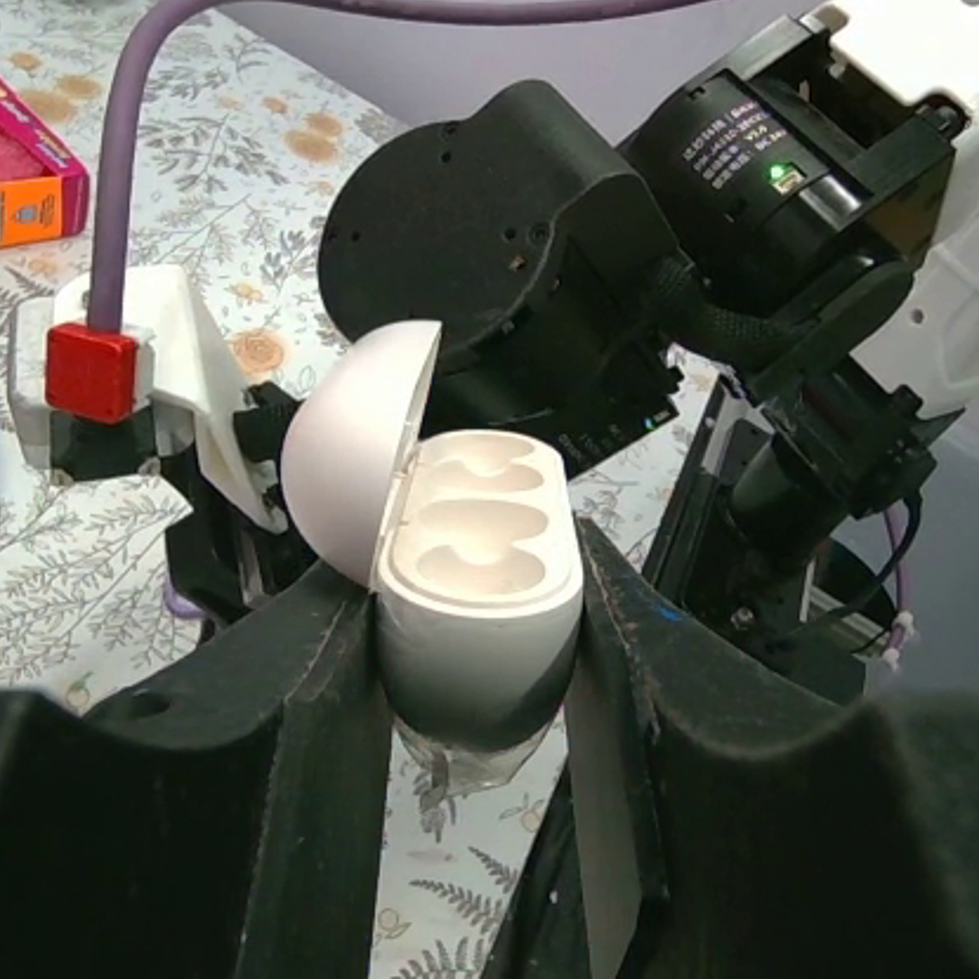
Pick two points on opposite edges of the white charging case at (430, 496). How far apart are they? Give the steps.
Physical size ≈ 5.1 cm
Opposite edges: (350, 349), (550, 718)
Apparent size = √((550 − 350)² + (718 − 349)²) = 420 px
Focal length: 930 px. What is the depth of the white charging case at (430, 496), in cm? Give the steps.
Distance from the camera = focal length × physical size ÷ apparent size = 930 × 5.1 ÷ 420 = 11.3 cm
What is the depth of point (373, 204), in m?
0.20
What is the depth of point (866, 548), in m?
0.61
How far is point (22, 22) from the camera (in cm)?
65.2
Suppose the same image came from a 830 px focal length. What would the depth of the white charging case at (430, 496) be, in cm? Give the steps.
Distance from the camera = focal length × physical size ÷ apparent size = 830 × 5.1 ÷ 420 = 10.1 cm
